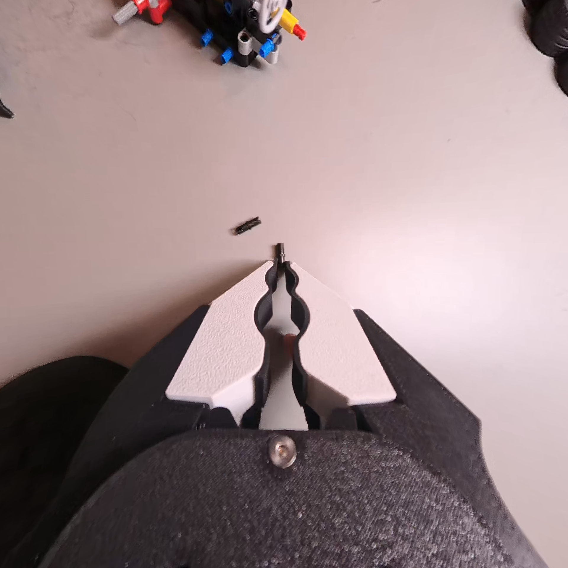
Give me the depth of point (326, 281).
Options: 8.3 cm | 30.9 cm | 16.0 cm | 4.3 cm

16.0 cm

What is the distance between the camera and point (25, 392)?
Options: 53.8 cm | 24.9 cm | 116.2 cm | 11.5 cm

11.5 cm

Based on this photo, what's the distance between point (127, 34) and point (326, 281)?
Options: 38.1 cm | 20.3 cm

20.3 cm

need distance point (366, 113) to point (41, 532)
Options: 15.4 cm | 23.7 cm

23.7 cm

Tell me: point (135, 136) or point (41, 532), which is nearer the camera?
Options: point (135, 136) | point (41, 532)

point (41, 532)

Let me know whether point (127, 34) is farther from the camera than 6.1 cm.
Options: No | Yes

Yes

